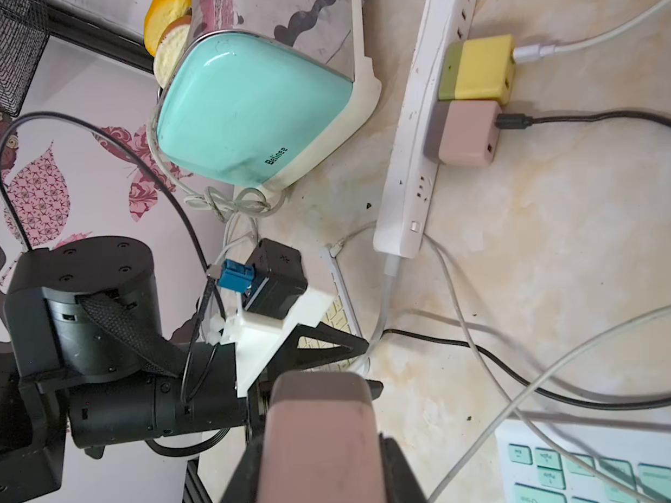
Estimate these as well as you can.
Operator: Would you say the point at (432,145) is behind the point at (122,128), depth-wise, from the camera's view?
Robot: no
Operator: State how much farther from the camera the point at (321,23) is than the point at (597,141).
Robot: roughly 137 mm
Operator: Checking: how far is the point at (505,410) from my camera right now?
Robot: roughly 252 mm
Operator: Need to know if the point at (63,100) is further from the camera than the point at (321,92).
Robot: yes
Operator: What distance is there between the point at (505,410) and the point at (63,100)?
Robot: roughly 775 mm
